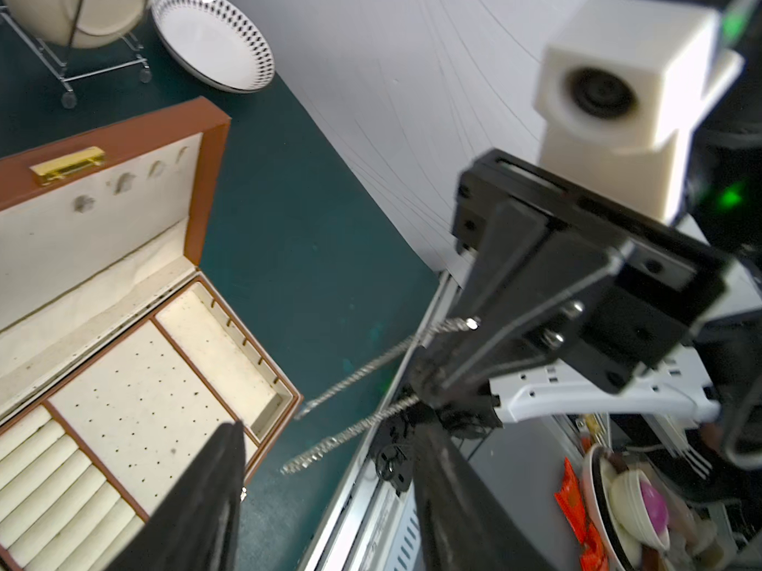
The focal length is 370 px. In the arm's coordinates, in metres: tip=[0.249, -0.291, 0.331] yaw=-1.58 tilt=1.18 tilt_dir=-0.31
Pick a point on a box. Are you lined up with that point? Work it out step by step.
Box: pixel (35, 357)
Going straight down, the gripper lands at: (119, 489)
Gap right in the picture ~ -0.080 m
Gap up in the picture ~ 0.074 m
Picture right, in the arm's axes = (cos(yaw), sin(yaw)) = (cos(-1.58), sin(-1.58)) = (-0.009, -1.000)
Picture up, in the arm's axes = (-sin(yaw), cos(yaw)) = (1.000, -0.009)
Move = gap right * picture right + gap up * picture up = -0.080 * (-0.009, -1.000) + 0.074 * (1.000, -0.009) = (0.075, 0.079) m
New position = tip + move = (0.249, -0.291) + (0.075, 0.079) = (0.324, -0.212) m
Distance to move = sqrt(0.075**2 + 0.079**2) = 0.109 m
Lined up (within 0.02 m)? 0.109 >= 0.02, so no
